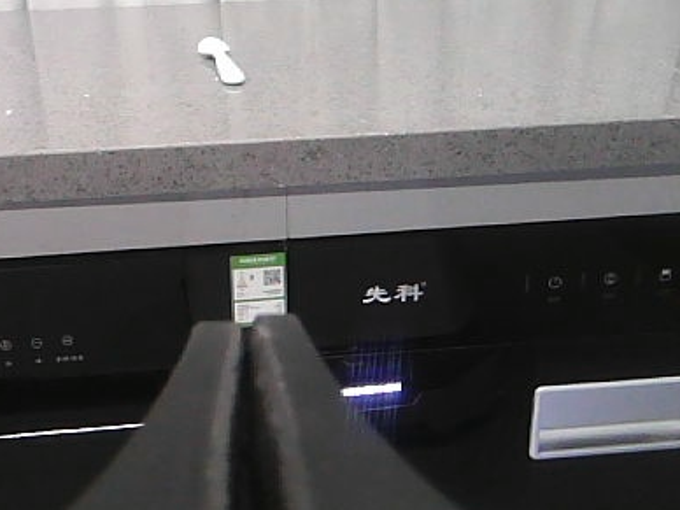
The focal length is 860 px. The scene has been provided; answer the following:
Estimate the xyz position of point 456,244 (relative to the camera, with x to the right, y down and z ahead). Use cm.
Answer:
(9.3, -0.9, 72.8)

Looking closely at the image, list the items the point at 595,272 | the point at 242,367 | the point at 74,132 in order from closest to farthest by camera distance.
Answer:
the point at 242,367
the point at 74,132
the point at 595,272

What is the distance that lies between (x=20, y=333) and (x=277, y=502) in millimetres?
644

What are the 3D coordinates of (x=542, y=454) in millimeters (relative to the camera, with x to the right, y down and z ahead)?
(177, 175, 837)

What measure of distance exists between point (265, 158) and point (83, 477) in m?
0.31

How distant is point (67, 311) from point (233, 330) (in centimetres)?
61.1

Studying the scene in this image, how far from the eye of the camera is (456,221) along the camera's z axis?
71.7cm

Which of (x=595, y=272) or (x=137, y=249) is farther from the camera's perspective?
(x=595, y=272)

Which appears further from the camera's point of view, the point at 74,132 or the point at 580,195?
the point at 580,195

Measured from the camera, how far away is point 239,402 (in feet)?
0.34

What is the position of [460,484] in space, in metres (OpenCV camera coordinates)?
(0.105, 0.203, 0.837)

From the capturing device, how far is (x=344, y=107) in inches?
28.47

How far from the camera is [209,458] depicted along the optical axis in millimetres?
85

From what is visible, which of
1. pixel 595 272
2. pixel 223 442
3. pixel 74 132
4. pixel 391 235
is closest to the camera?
pixel 223 442

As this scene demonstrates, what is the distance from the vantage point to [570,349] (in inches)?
31.19

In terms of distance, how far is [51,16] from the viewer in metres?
1.12

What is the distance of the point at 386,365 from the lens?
768 mm

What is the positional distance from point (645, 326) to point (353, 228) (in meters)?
0.27

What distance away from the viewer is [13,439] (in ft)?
2.30

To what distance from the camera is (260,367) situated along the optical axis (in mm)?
110

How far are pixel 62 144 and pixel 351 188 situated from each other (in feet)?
0.73

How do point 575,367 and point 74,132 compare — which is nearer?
point 74,132

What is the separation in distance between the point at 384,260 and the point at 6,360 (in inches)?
12.42
